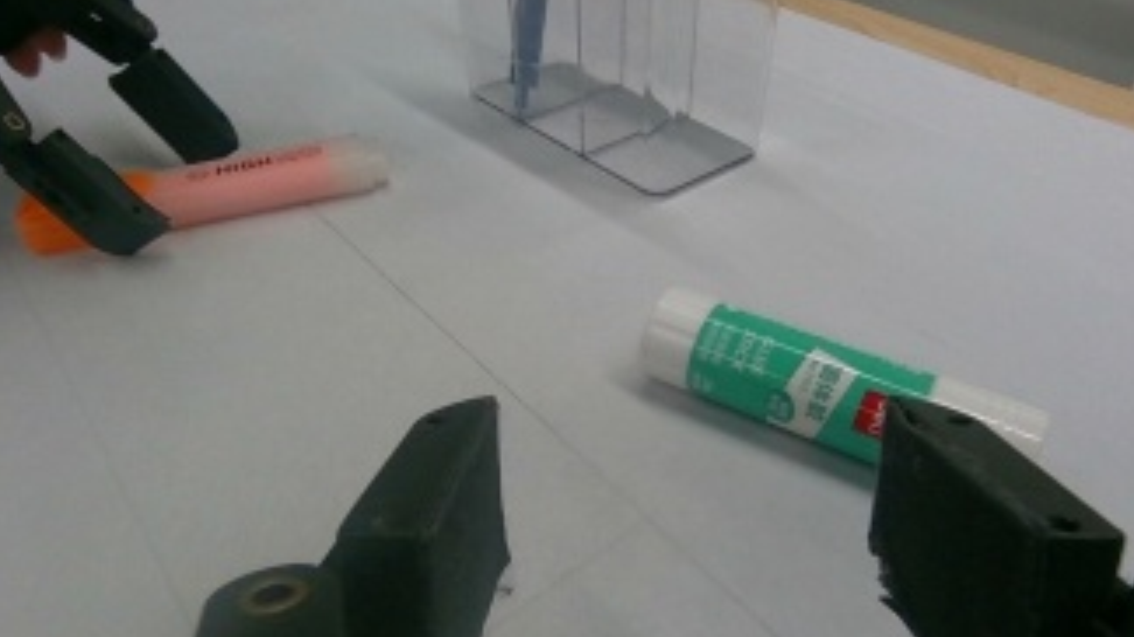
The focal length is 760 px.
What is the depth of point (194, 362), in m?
0.22
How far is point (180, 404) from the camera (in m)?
0.20
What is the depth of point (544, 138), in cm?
31.5
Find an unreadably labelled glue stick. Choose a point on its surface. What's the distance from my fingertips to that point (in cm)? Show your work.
Where the fingertips would meet: at (681, 456), depth ≈ 11.2 cm
Unreadably labelled glue stick: at (810, 386), depth ≈ 18.1 cm
Ahead = object depth - fingertip depth = 18.1 - 11.2 = 6.9 cm
Right of the fingertips ≈ 3.6 cm
Down from the fingertips ≈ -1.2 cm
Straight-line distance = √(ahead² + right² + down²) = √(6.9² + 3.6² + (-1.2)²) = 7.9 cm
